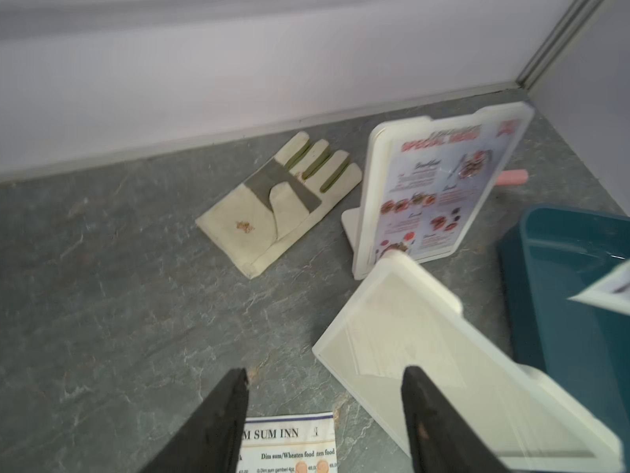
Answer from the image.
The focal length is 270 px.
Which way is the large SPECIAL MENU sheet @ (x=443, y=164) from the gripper, left or right? Answer: right
Is the gripper currently to the right of the DIM SUM INN menu @ (x=290, y=444), so that it must move left? (Y/N) Answer: Y
For pointing straight at the large SPECIAL MENU sheet @ (x=443, y=164), is the needed shift up or down in the camera frame? Answer: up
By how much should the gripper move forward to bring its tips level with the large SPECIAL MENU sheet @ (x=443, y=164)? In centimetres, please. Answer: 21.4
How far should I advance the hand so its fingertips are level with the DIM SUM INN menu @ (x=290, y=444)? In centimetres, please. Answer: 10.8
